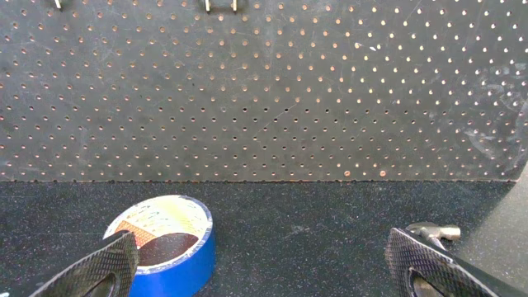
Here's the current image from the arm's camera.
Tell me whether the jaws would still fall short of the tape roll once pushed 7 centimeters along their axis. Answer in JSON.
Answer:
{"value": true}
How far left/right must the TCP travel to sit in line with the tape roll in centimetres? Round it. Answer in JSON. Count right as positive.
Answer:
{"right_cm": -10}
